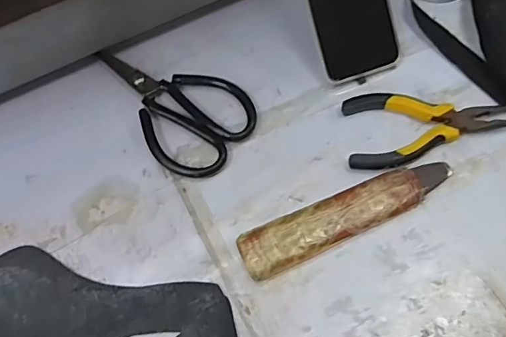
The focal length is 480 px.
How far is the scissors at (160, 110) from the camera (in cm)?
44.5
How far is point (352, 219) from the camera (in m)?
0.398
